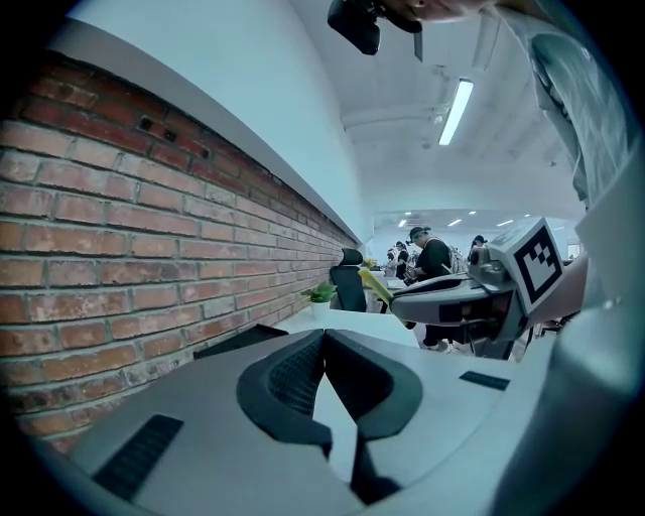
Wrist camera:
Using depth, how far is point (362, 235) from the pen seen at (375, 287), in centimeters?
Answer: 278
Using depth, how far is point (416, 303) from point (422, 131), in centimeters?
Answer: 295
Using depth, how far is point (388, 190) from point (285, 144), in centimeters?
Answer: 318
